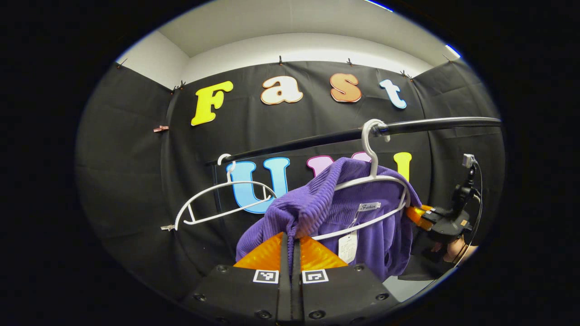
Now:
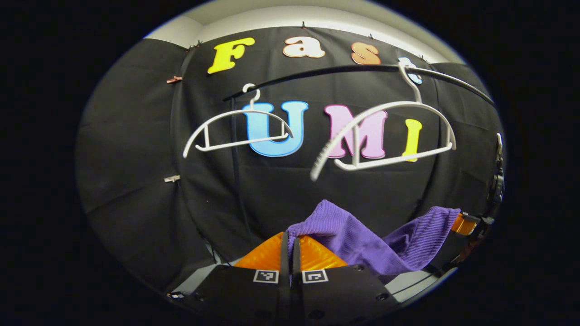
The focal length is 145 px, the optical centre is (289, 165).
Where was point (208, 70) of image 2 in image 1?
[191, 122]
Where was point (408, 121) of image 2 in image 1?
[396, 156]
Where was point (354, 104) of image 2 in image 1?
[337, 152]
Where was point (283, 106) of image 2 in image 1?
[265, 163]
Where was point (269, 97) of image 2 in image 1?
[251, 153]
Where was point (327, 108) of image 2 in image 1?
[309, 162]
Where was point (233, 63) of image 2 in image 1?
[213, 114]
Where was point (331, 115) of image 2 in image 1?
[314, 169]
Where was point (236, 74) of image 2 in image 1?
[218, 126]
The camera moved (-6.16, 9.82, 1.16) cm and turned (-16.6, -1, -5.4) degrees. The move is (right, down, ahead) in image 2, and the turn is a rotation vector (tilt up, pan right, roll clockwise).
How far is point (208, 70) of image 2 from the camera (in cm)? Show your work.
Same point in image 1: (191, 122)
Lens distortion: too large to triangulate
Estimated depth: about 59.3 cm
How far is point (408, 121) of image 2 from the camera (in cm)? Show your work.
Same point in image 1: (396, 156)
Lens distortion: too large to triangulate
Estimated depth: about 56.8 cm
